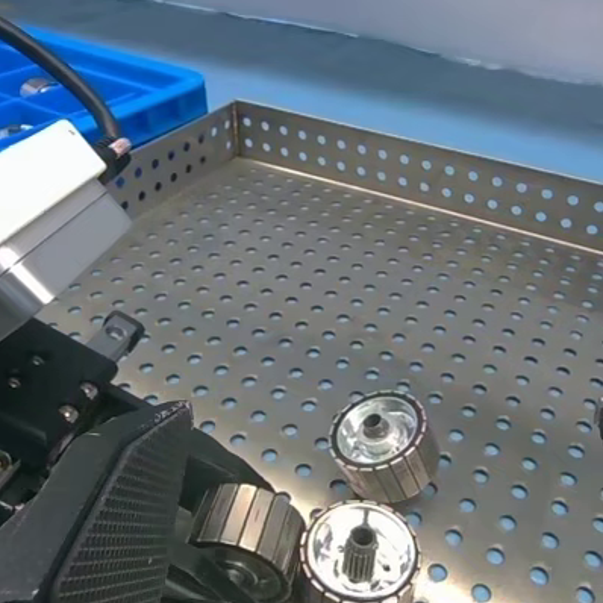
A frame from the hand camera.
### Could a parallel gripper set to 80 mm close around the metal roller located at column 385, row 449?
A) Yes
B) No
A

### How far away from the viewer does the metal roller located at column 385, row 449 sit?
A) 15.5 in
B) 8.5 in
B

